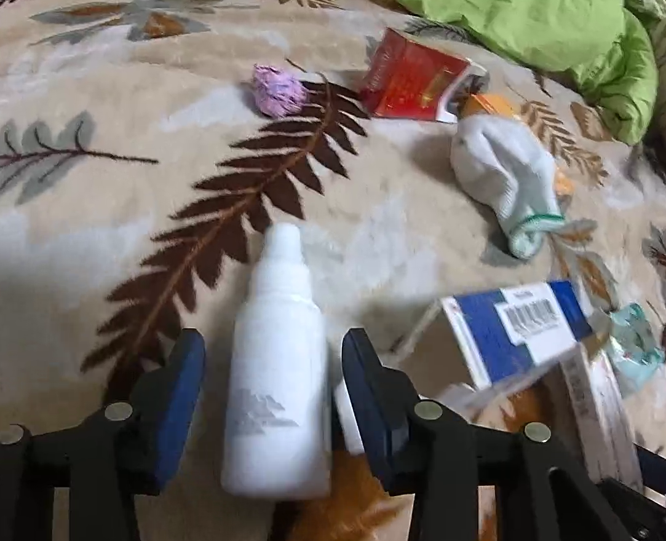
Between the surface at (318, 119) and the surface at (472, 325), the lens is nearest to the surface at (472, 325).
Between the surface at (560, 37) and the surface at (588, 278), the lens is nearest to the surface at (588, 278).
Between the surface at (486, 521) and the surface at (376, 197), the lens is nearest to the surface at (486, 521).
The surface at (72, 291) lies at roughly 11.1 cm from the camera.
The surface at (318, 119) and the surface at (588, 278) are 22.6 cm apart.
